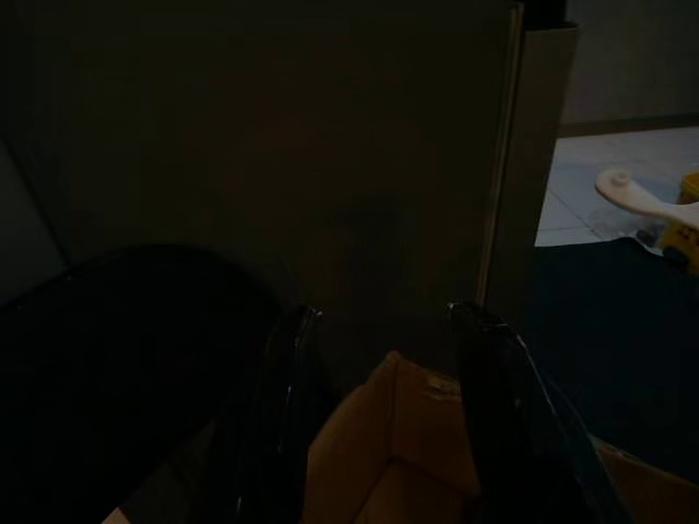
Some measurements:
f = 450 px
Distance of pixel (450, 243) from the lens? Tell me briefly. Approximately 49.2 cm.
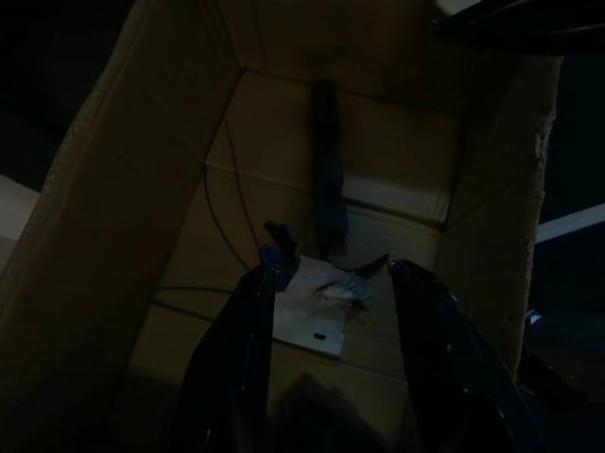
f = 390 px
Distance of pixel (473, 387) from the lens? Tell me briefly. Approximately 6.5 cm.
